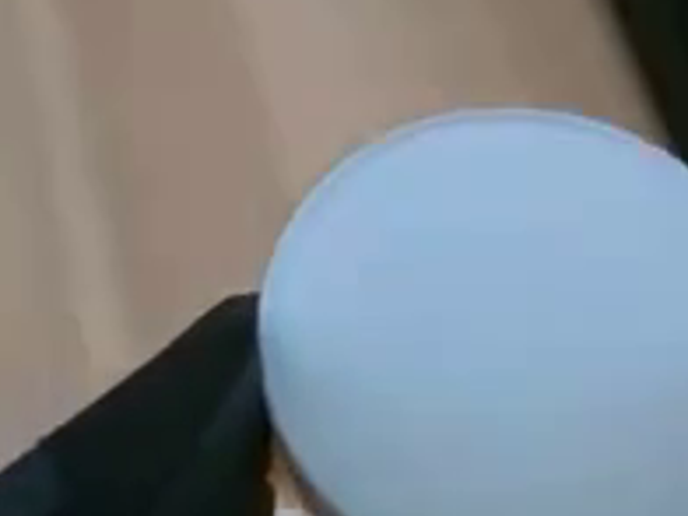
camera-to-white cap near <521, 345> distance	93 millimeters.
true distance pixel <317, 233> to the white cap near <521, 345>	20 millimeters.
farthest of pixel <131, 71> and pixel <665, 286>	Pixel <131, 71>.
sensor-to-pixel <626, 482> distance	88 millimeters.
